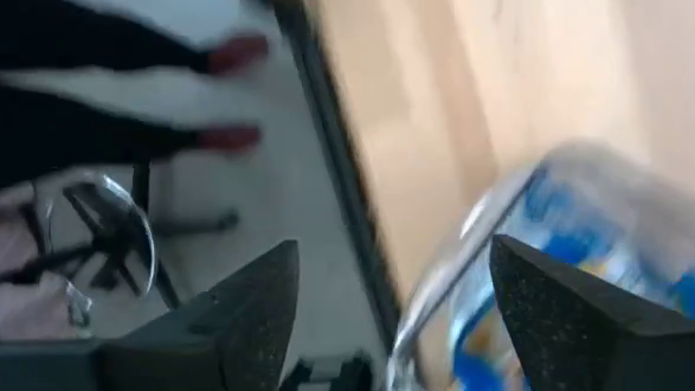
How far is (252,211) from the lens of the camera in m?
1.218

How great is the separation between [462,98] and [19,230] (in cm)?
155.1

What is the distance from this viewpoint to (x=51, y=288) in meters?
1.333

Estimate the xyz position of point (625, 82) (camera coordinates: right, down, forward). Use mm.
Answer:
(180, -73, 239)

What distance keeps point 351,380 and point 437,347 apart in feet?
0.602

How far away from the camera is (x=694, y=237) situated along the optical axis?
24.2 centimetres

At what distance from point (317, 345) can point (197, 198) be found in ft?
2.033

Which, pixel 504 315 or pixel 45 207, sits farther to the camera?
pixel 45 207

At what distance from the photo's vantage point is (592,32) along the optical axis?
0.789ft

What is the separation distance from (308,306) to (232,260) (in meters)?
0.295

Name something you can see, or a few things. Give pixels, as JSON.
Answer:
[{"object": "clear bin", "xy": [562, 251]}]

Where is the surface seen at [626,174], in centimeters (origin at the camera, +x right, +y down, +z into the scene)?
(18.7, -1.4, 24.9)

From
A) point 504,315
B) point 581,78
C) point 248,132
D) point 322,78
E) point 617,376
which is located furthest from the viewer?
point 248,132

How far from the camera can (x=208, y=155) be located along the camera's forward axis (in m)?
1.229

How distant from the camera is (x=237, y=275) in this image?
81 millimetres

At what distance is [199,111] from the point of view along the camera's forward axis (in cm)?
121.0

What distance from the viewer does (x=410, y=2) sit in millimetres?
275
